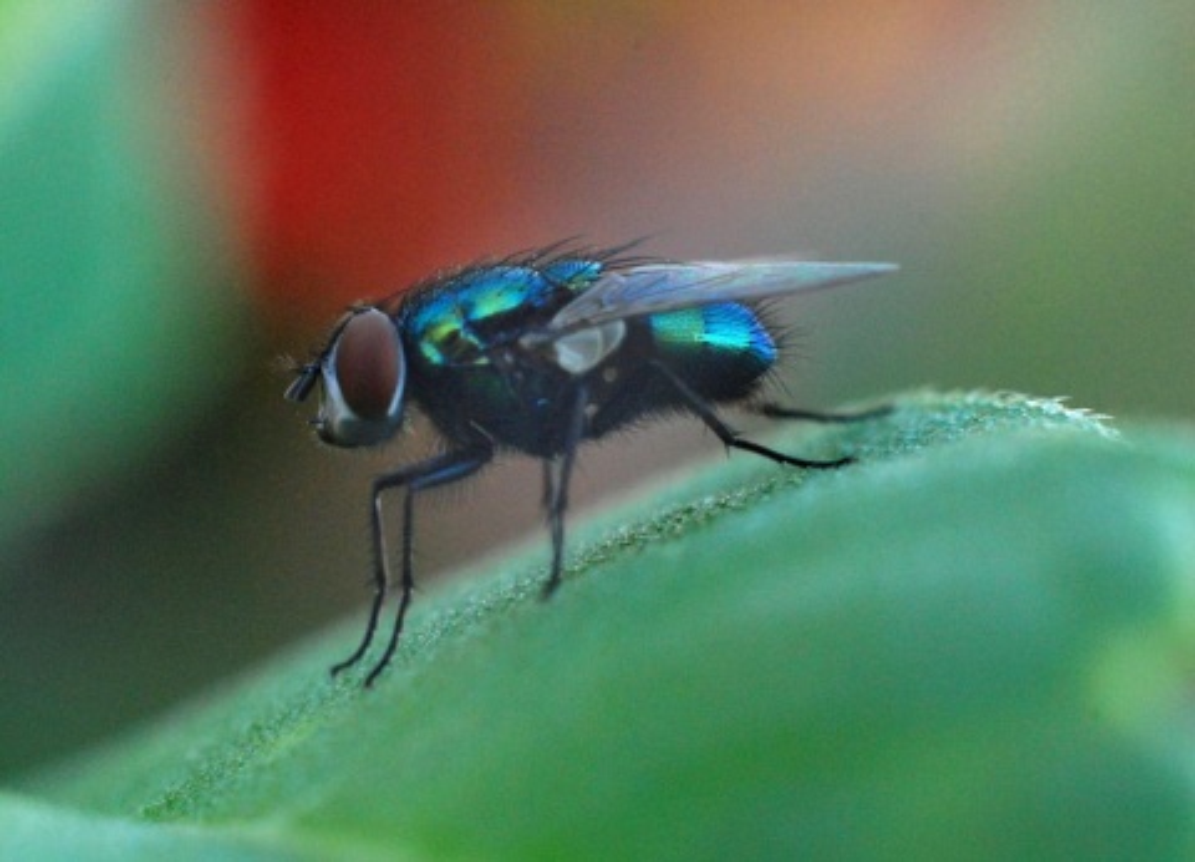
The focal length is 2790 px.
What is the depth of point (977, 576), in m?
0.033
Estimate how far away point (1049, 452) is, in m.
0.034
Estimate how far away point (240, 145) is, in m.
0.067
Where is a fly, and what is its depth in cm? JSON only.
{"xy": [551, 372], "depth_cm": 5.0}
